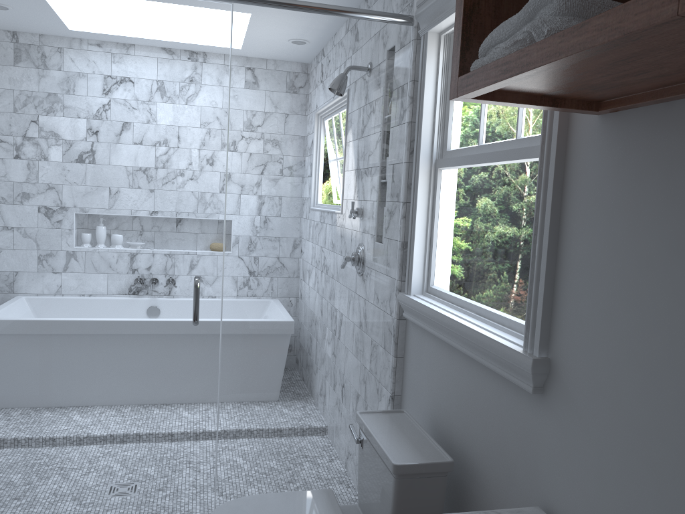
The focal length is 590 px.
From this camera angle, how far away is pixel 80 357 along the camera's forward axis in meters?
4.98

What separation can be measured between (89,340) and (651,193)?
481 cm

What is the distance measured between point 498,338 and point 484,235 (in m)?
11.4

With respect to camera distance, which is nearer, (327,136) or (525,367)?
(525,367)

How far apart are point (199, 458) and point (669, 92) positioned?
4.26 m

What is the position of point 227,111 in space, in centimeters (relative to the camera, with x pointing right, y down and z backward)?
(-135, -170, -694)

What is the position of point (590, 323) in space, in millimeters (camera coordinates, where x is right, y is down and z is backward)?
(551, 148, -1320)

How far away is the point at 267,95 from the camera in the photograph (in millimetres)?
7206

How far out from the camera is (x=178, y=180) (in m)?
6.45

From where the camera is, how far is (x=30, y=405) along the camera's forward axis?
4.88 metres

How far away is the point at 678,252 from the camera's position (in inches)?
42.7

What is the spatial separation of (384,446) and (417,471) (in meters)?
0.16

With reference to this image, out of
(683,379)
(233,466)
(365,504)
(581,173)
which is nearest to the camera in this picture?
(683,379)

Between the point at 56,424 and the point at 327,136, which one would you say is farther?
the point at 327,136

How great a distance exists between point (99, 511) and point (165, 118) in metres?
4.28

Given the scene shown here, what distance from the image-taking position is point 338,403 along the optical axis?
525cm

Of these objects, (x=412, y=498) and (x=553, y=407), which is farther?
(x=412, y=498)

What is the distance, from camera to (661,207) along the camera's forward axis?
3.70 feet

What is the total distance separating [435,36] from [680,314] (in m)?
1.54

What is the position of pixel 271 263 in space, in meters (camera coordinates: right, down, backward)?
(-0.79, 0.07, -6.55)

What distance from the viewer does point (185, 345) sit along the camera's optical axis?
5.24 meters

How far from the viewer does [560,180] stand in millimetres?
1434

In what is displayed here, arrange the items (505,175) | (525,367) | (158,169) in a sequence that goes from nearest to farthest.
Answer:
(525,367)
(158,169)
(505,175)
